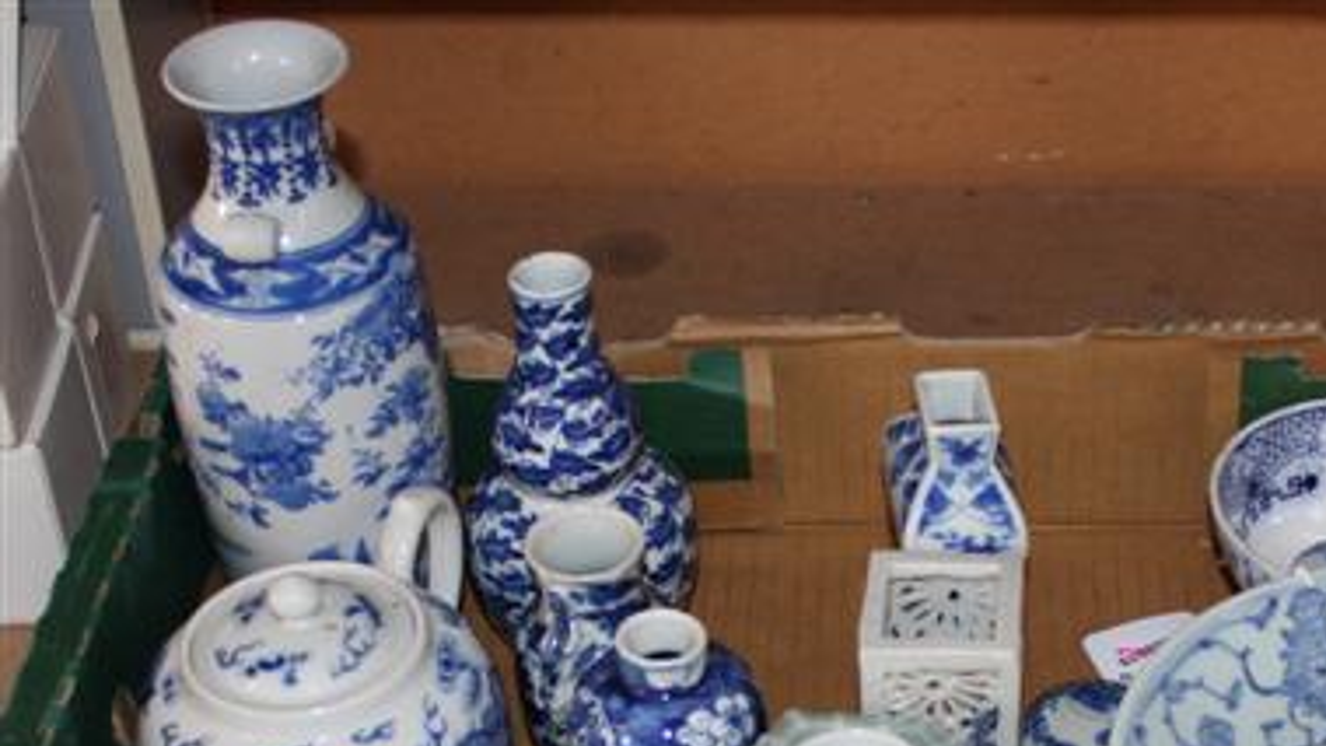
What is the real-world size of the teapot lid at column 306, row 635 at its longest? roughly 9 centimetres
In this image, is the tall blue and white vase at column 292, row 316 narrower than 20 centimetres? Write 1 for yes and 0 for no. 1
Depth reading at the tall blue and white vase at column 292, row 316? roughly 139 centimetres
